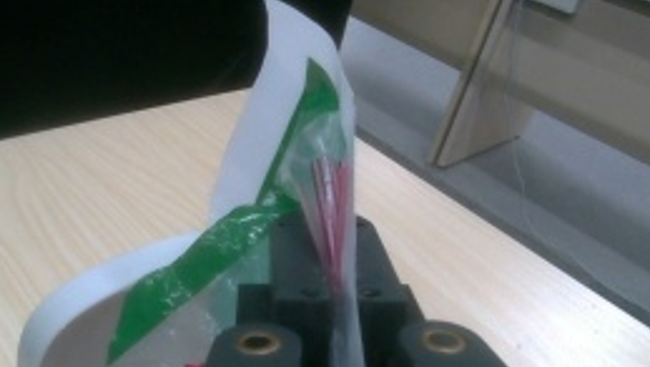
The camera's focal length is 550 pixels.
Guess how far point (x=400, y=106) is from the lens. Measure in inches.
89.9

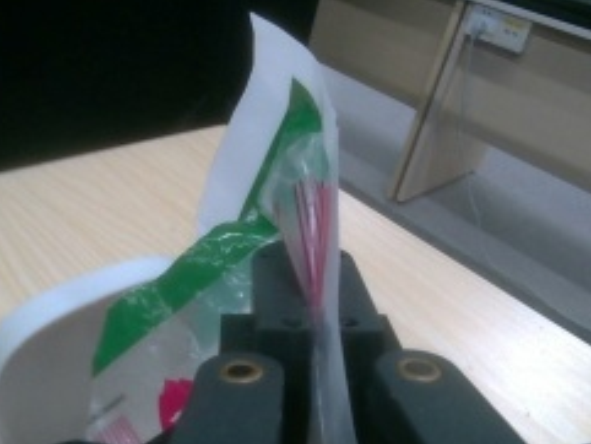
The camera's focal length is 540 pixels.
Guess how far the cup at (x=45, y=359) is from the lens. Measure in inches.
5.2

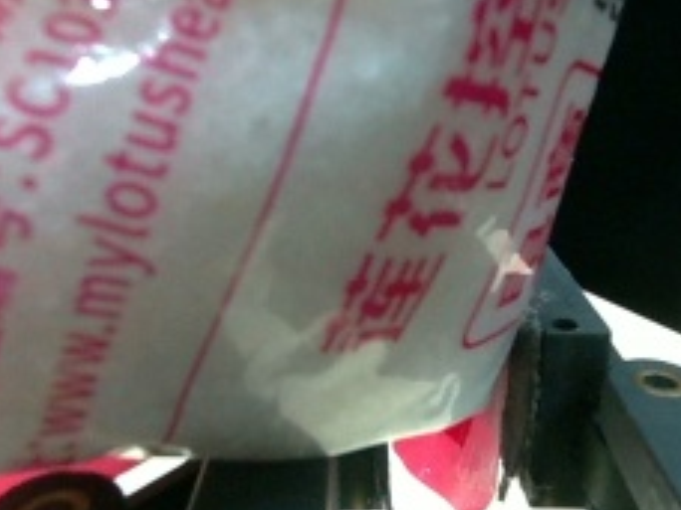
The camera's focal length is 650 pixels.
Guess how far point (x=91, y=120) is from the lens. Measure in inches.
2.0

